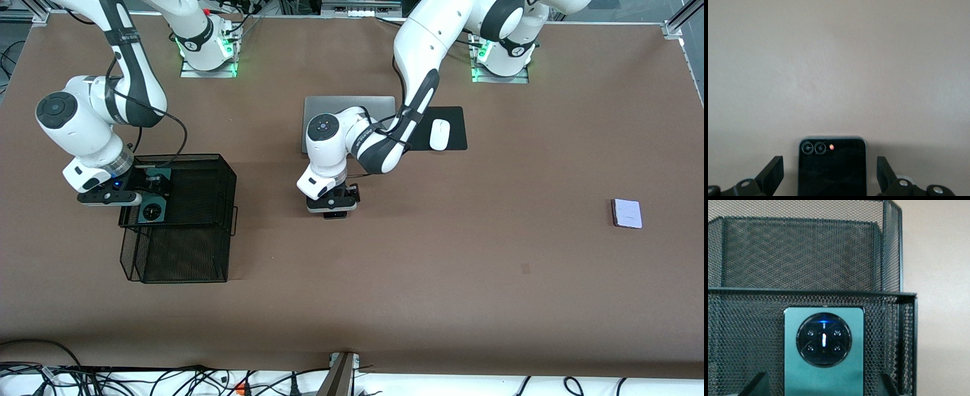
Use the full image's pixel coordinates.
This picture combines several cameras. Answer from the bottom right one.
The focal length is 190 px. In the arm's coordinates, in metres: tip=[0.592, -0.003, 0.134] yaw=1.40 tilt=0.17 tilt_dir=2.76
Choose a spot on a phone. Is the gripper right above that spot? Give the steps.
Phone: at (824, 387)
Spot straight below the gripper: (825, 378)
Error right in the image ≈ 0.000 m
Error up in the image ≈ -0.006 m
Image right, in the arm's axes = (cos(yaw), sin(yaw)) = (cos(1.40), sin(1.40)) = (0.170, 0.985)
Image up, in the arm's axes = (-sin(yaw), cos(yaw)) = (-0.985, 0.170)
Move = error right · image right + error up · image up = 0.000 · (0.170, 0.985) + (-0.006) · (-0.985, 0.170) = (0.006, -0.001) m
New position = tip + move = (0.592, -0.003) + (0.006, -0.001) = (0.598, -0.004) m
Distance to move = √(0.006² + (-0.001)²) = 0.006 m
Lined up (within 0.02 m)? 0.006 < 0.02, so yes
